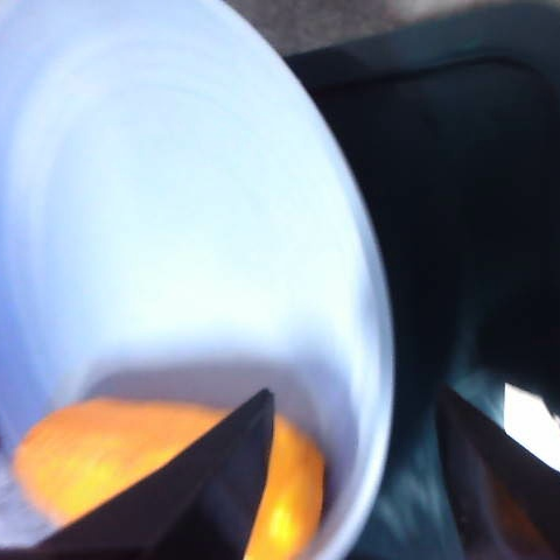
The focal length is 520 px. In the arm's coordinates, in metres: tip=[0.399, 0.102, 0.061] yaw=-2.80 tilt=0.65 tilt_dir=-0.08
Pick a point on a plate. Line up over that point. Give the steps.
Plate: at (372, 350)
Where the gripper would land: (416, 373)
Error right in the image: about -0.008 m
Error up in the image: about 0.007 m
Image right, in the arm's axes = (cos(yaw), sin(yaw)) = (cos(-2.80), sin(-2.80)) = (-0.942, -0.335)
Image up, in the arm's axes = (-sin(yaw), cos(yaw)) = (0.335, -0.942)
Move = error right * image right + error up * image up = -0.008 * (-0.942, -0.335) + 0.007 * (0.335, -0.942) = (0.010, -0.004) m
New position = tip + move = (0.399, 0.102) + (0.010, -0.004) = (0.409, 0.098) m
Length of the move = sqrt(0.010^2 + (-0.004)^2) = 0.011 m
Already lined up (within 0.02 m)? 0.011 < 0.02, so yes
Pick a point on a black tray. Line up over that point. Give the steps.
Black tray: at (496, 209)
Where the gripper would land: (416, 373)
Error right in the image: about 0.021 m
Error up in the image: about 0.045 m
Image right, in the arm's axes = (cos(yaw), sin(yaw)) = (cos(-2.80), sin(-2.80)) = (-0.942, -0.335)
Image up, in the arm's axes = (-sin(yaw), cos(yaw)) = (0.335, -0.942)
Move = error right * image right + error up * image up = 0.021 * (-0.942, -0.335) + 0.045 * (0.335, -0.942) = (-0.005, -0.049) m
New position = tip + move = (0.399, 0.102) + (-0.005, -0.049) = (0.394, 0.053) m
Length of the move = sqrt((-0.005)^2 + (-0.049)^2) = 0.049 m
Already lined up (within 0.02 m)? 0.049 >= 0.02, so no
